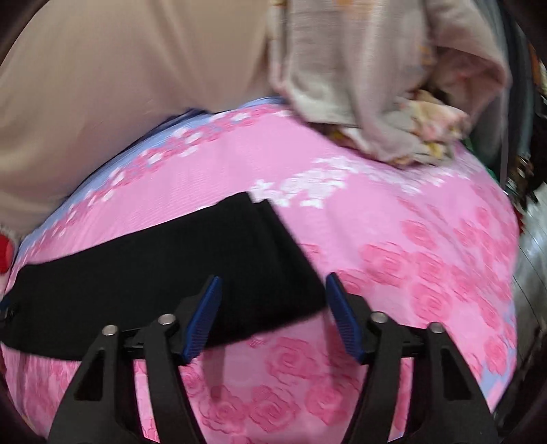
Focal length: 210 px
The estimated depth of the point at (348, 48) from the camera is 22.6 cm.
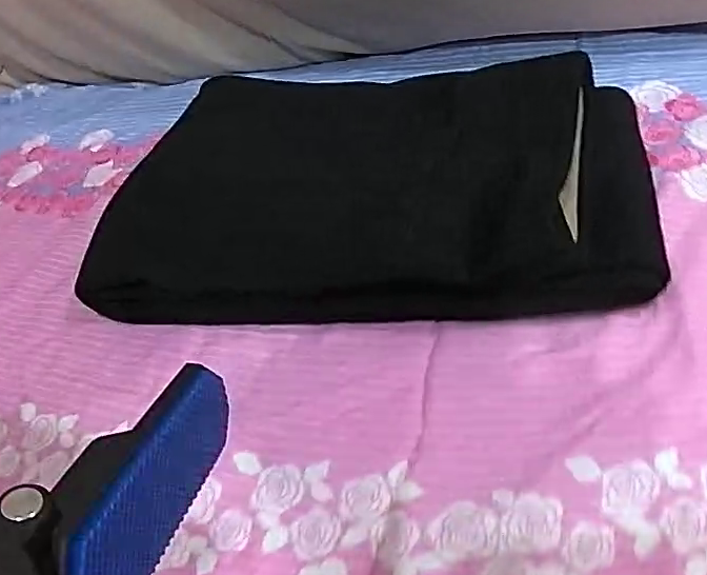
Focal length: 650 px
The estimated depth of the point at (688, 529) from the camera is 21.9 cm.
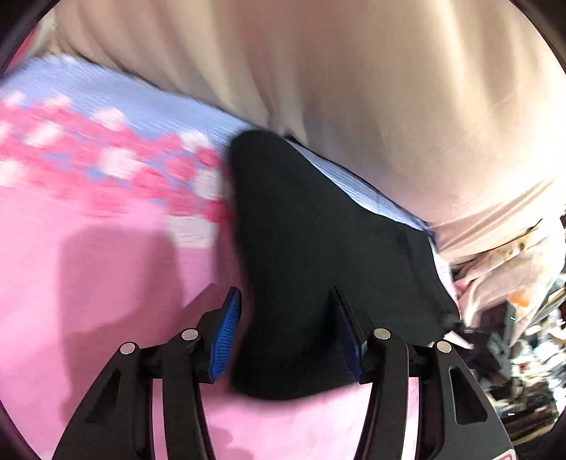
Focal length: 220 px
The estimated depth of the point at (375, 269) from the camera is 18.8 cm.
